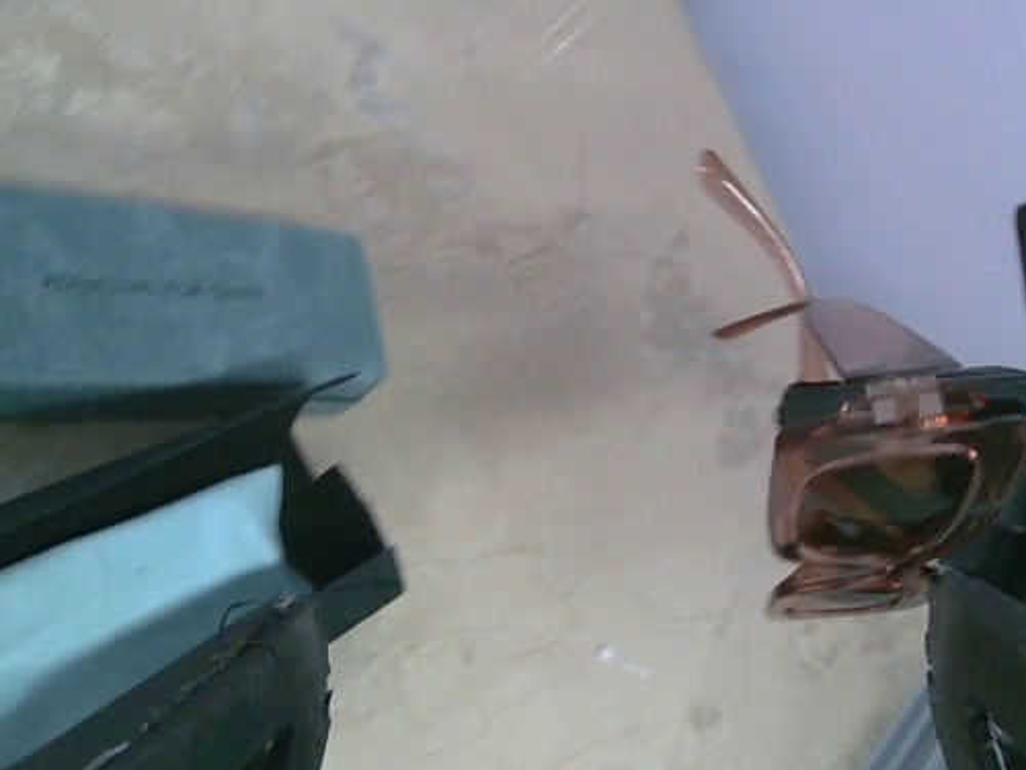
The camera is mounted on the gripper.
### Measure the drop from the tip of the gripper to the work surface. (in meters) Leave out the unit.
0.217

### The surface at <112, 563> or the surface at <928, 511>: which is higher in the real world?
surface at <928, 511>

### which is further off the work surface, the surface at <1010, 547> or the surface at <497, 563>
surface at <1010, 547>

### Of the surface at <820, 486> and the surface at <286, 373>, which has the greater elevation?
surface at <820, 486>

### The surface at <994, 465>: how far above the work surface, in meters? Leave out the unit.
0.236

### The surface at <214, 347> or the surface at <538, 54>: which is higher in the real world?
surface at <214, 347>

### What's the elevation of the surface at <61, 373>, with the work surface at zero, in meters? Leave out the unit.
0.034

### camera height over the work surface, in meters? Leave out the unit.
0.288

